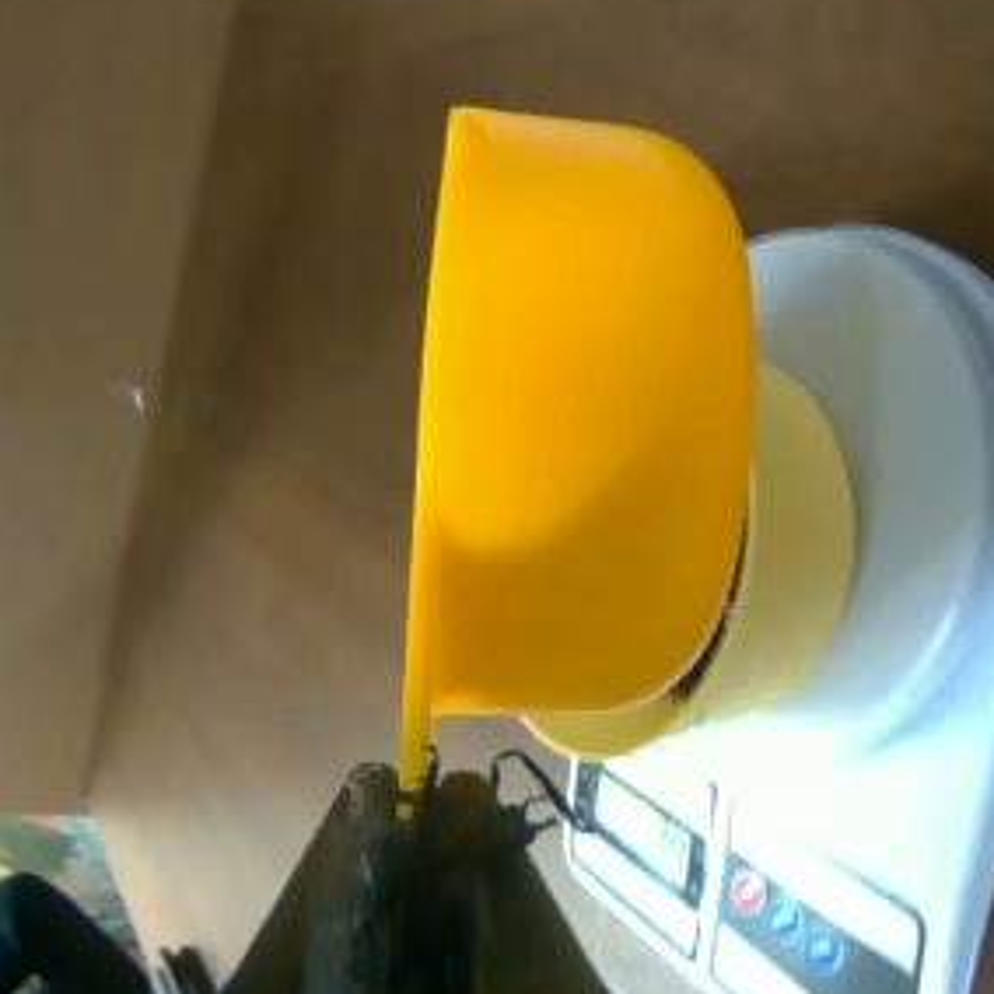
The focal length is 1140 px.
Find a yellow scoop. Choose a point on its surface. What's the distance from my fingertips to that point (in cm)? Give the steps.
Where the fingertips would meet: at (428, 826), depth ~ 9.5 cm
Yellow scoop: at (586, 404), depth ~ 9.5 cm
Ahead = object depth - fingertip depth = 9.5 - 9.5 = 0.0 cm
Right of the fingertips ~ 1.3 cm
Down from the fingertips ~ -3.5 cm
Distance = sqrt(ahead**2 + right**2 + down**2) = sqrt(0.0**2 + 1.3**2 + (-3.5)**2) = 3.7 cm
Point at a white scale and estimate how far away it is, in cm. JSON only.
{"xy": [796, 848], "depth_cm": 29.8}
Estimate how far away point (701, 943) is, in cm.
33.1
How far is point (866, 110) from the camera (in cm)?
34.4
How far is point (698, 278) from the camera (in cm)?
10.1
